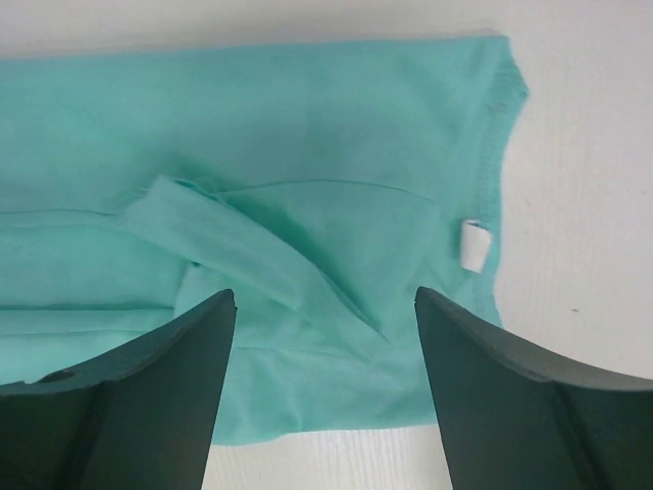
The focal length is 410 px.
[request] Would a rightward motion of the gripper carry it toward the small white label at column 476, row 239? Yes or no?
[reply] Yes
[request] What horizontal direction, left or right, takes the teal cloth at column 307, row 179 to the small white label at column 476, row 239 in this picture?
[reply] Right
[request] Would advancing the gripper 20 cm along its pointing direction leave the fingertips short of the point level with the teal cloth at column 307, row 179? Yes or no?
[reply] No
